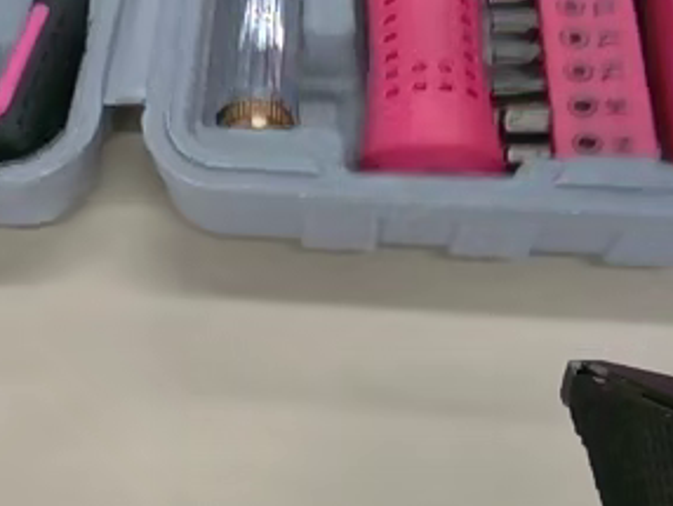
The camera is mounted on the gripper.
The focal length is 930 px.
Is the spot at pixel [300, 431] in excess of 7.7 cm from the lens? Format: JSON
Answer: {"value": true}
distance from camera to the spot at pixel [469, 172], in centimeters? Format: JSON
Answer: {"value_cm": 16.4}
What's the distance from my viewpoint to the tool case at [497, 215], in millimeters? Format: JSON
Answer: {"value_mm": 157}
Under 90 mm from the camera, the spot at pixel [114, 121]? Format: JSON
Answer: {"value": false}
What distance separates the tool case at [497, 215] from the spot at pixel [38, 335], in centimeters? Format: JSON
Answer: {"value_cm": 8.2}
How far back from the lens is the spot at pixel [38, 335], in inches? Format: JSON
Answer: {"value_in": 6.3}
